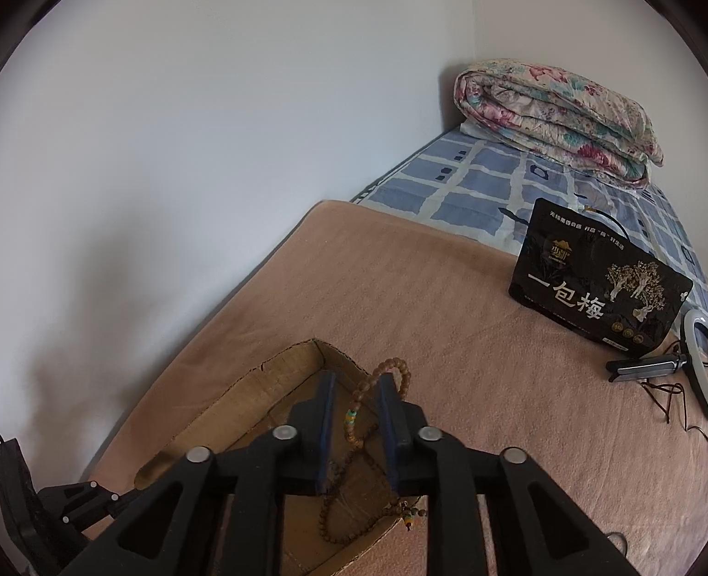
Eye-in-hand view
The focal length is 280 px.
* **pixel (304, 453) range from camera:** 0.069m
* **camera depth of pixel (471, 83):** 0.652m
* **range to pixel (223, 449):** 0.239m
* **pixel (442, 119) z distance from camera:** 0.817m
